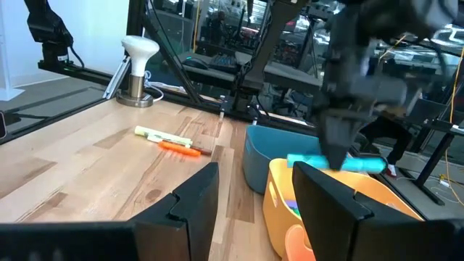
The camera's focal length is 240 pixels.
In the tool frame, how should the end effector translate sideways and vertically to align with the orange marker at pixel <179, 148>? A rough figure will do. left: 0.12 metres / down: 0.14 metres
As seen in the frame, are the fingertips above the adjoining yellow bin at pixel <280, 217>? yes
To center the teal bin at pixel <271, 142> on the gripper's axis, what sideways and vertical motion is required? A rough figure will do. right: 0.07 metres / down: 0.15 metres
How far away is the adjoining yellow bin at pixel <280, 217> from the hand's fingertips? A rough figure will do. 0.20 metres
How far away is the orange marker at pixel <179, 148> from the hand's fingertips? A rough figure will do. 0.38 metres
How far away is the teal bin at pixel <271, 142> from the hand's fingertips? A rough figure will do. 0.41 metres
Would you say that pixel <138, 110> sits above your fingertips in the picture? yes
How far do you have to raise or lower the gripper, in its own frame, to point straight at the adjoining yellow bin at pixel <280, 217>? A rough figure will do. down: 0.14 metres
